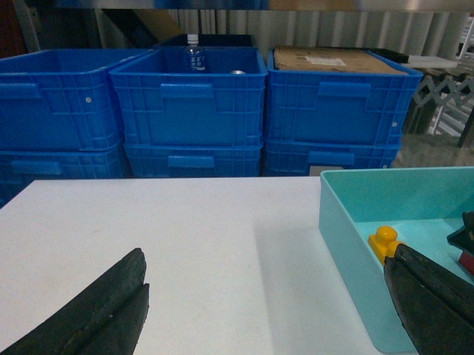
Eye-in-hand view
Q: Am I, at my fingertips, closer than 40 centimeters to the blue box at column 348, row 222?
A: yep
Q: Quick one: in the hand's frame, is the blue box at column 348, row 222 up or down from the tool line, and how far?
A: down by 14.9 centimeters
